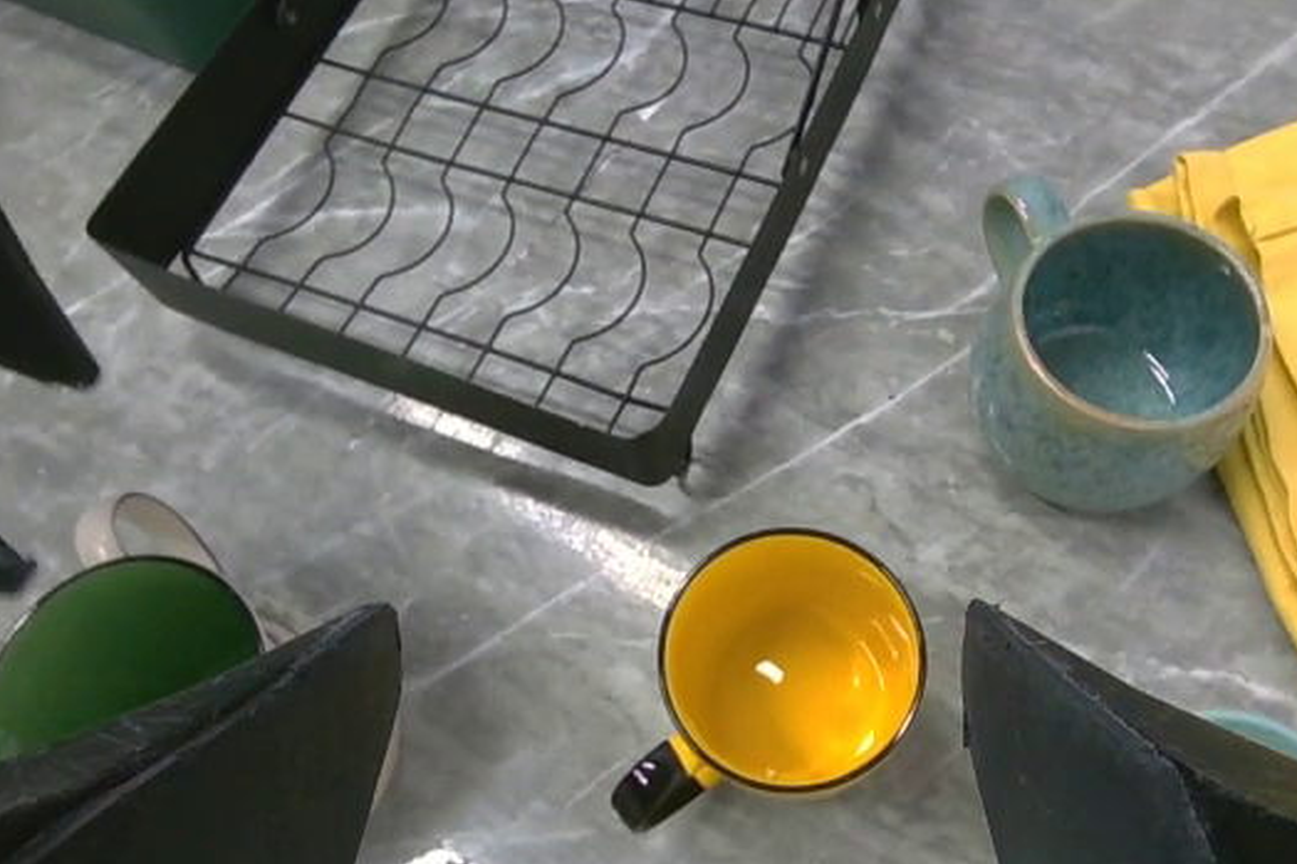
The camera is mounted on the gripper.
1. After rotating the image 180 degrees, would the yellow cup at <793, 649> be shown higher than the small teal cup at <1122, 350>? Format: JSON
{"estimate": "yes"}
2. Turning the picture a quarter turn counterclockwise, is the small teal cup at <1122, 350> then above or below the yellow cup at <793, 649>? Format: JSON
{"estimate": "above"}
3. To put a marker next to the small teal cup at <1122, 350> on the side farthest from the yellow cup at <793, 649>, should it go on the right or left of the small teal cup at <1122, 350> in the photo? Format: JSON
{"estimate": "right"}
